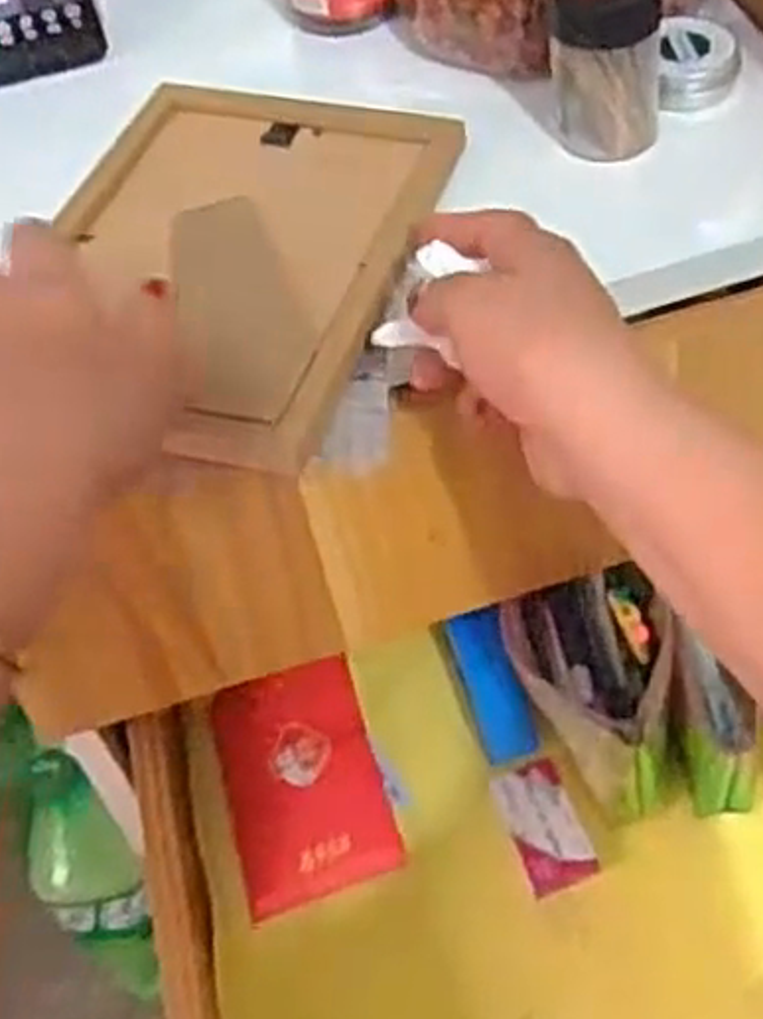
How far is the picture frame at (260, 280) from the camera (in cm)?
55.4
